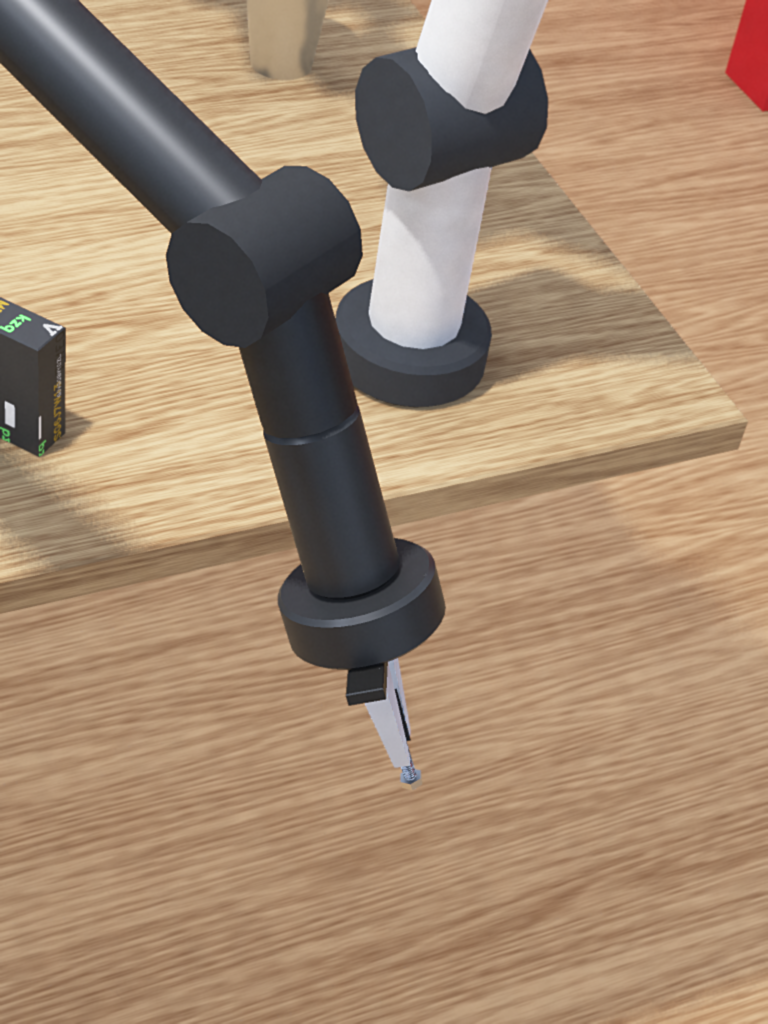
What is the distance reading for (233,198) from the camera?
69.4cm

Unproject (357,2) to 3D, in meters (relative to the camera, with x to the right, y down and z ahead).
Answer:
(-0.023, -0.434, 1.558)

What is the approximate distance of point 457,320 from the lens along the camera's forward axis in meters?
1.183

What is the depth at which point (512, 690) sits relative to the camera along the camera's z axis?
211.5 cm

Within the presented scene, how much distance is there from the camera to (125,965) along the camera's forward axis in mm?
1800

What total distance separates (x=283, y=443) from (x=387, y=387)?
45.4 centimetres

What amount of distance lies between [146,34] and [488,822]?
0.928m

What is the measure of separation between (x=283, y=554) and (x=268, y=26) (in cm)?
91.3

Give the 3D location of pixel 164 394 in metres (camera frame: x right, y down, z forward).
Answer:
(-0.141, -0.075, 1.172)

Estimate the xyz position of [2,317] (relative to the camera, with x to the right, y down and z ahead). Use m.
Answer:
(-0.224, -0.114, 1.074)

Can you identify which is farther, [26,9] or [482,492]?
[482,492]

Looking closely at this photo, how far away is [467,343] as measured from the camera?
3.909 feet

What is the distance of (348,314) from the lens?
3.929 feet

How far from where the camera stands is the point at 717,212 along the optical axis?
287.0 centimetres

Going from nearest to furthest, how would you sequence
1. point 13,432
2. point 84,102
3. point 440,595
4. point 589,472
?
point 84,102 → point 440,595 → point 13,432 → point 589,472

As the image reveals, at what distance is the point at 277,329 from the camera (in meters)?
0.704

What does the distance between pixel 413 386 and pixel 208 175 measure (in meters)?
0.489

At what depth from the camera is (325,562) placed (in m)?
0.754

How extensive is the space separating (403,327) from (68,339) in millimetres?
221

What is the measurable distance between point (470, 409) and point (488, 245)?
184mm

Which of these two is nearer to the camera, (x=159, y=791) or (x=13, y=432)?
(x=13, y=432)

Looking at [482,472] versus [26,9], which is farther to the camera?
[482,472]

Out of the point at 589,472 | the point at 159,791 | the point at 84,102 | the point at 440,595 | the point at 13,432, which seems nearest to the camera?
the point at 84,102
